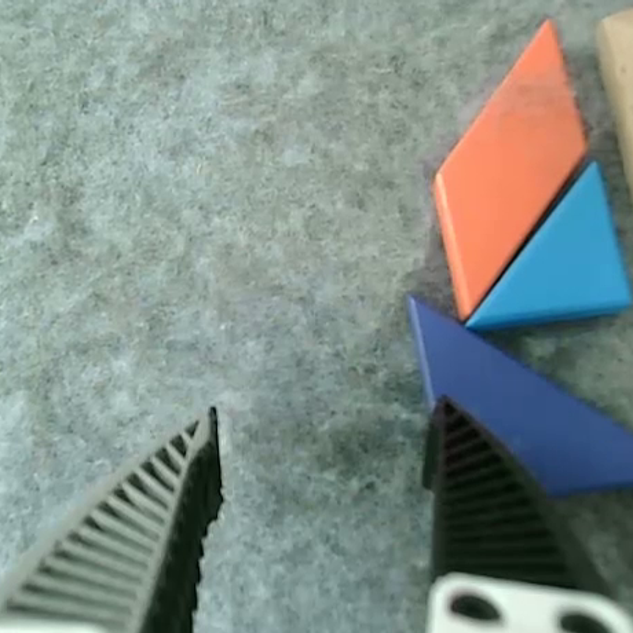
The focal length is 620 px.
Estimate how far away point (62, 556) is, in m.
0.09
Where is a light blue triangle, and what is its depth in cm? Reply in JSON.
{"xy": [564, 263], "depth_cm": 13.6}
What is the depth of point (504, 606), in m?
0.07
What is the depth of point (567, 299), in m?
0.13
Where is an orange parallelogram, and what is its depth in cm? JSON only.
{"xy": [512, 165], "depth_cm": 14.5}
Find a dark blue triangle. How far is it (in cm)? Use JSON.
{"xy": [537, 420], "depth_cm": 13.0}
